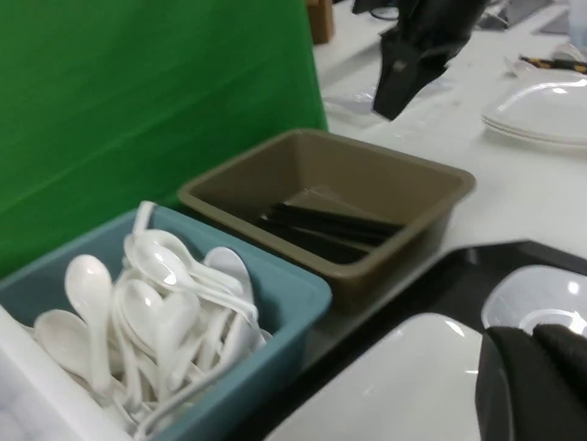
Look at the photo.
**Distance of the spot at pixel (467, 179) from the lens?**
about 60.7 cm

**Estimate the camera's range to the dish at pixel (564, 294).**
about 52.1 cm

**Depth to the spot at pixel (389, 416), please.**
about 45.6 cm

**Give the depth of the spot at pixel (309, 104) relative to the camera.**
about 82.6 cm

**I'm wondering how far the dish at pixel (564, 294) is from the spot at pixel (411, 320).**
about 14.8 cm

